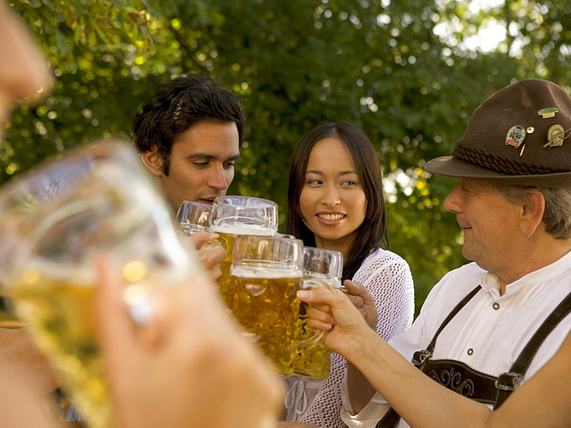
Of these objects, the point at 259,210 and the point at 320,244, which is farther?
the point at 320,244

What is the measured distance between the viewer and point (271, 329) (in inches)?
63.2

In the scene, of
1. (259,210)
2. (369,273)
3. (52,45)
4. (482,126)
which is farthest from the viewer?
(52,45)

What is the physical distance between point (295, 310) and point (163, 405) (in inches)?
47.5

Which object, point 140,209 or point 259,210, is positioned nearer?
point 140,209

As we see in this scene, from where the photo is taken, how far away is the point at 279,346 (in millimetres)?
1613

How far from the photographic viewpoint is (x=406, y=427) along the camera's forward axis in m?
2.39

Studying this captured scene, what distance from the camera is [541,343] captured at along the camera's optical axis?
2.07m

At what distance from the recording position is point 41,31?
16.9 ft

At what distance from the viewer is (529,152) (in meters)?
2.30

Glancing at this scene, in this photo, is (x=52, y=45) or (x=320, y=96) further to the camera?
(x=320, y=96)

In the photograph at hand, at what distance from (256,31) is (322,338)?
689cm

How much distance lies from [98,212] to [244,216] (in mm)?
1383

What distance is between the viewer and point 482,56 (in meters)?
8.53

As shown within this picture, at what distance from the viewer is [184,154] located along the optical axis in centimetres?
346

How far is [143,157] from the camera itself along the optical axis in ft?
12.1

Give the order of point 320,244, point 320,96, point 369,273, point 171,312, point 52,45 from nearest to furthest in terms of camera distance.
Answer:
1. point 171,312
2. point 369,273
3. point 320,244
4. point 52,45
5. point 320,96

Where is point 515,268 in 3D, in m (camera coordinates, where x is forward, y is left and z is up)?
(2.35, -0.86, -0.21)

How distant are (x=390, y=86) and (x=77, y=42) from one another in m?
4.04

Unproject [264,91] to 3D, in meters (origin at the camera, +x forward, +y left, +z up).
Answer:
(8.35, 0.28, 1.63)

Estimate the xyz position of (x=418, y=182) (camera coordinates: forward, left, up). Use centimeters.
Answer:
(874, -186, 43)

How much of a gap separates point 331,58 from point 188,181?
5057 mm

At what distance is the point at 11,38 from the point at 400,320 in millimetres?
2771
